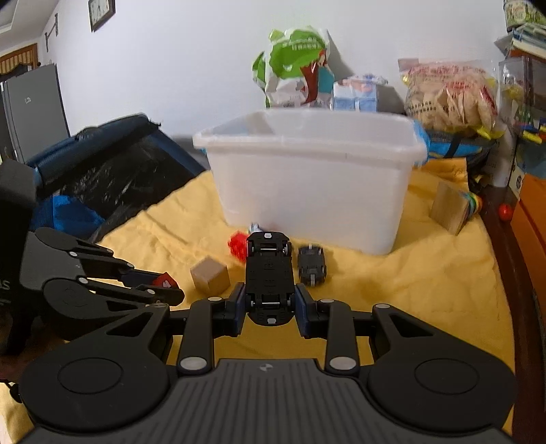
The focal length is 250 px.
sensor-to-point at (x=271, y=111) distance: 410mm
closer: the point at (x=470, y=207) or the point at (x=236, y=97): the point at (x=470, y=207)
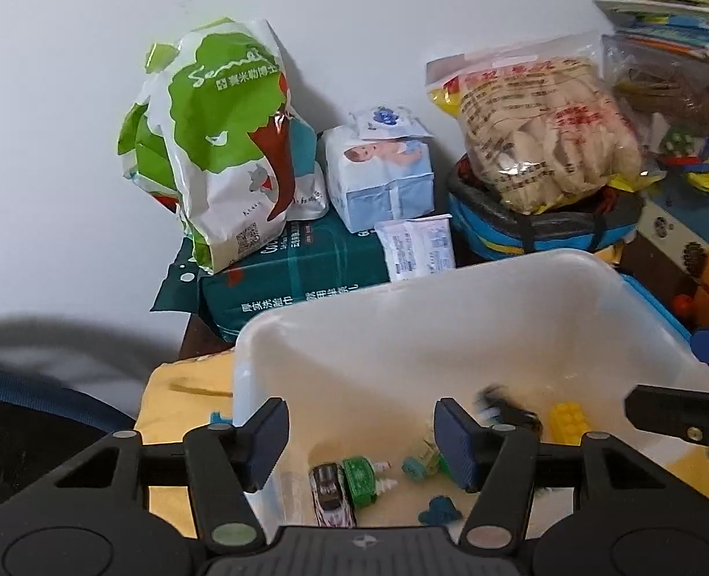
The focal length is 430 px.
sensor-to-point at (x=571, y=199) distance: 466mm
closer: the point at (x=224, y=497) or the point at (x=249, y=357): the point at (x=224, y=497)
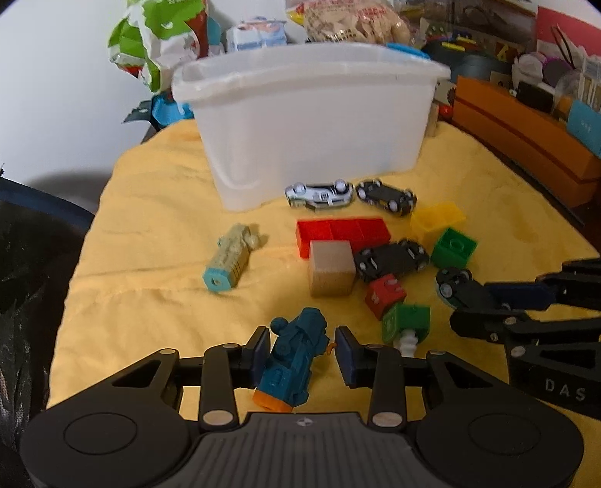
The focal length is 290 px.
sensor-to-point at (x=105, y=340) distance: 182mm
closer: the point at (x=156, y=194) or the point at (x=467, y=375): the point at (x=467, y=375)
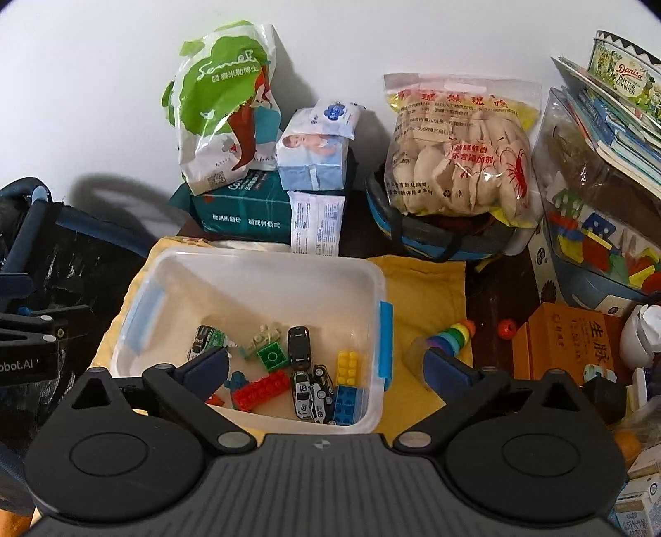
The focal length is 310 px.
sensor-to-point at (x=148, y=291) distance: 321mm
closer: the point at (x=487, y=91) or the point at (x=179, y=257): the point at (x=179, y=257)
